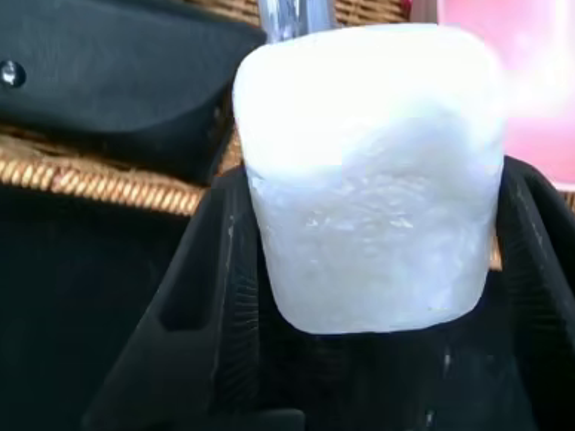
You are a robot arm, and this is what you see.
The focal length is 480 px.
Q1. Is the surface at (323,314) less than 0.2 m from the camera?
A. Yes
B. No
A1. A

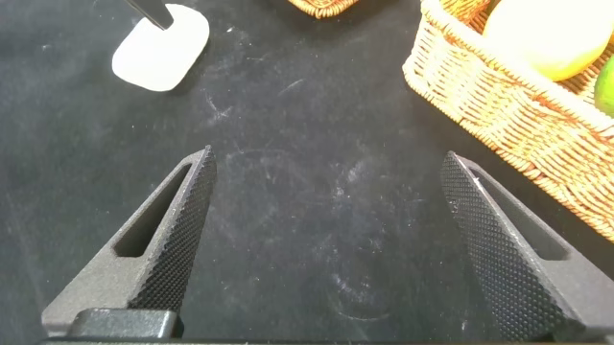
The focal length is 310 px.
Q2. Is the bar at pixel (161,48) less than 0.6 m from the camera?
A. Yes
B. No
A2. A

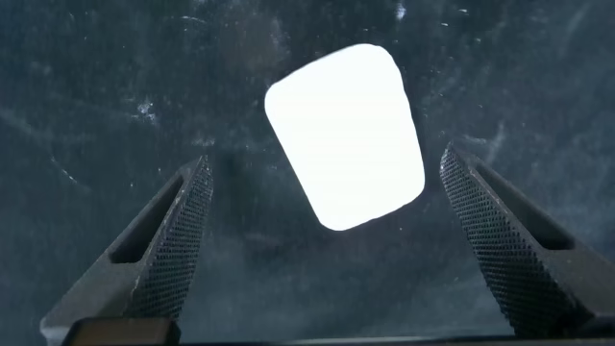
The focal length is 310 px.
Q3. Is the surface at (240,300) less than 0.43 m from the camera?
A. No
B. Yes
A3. B

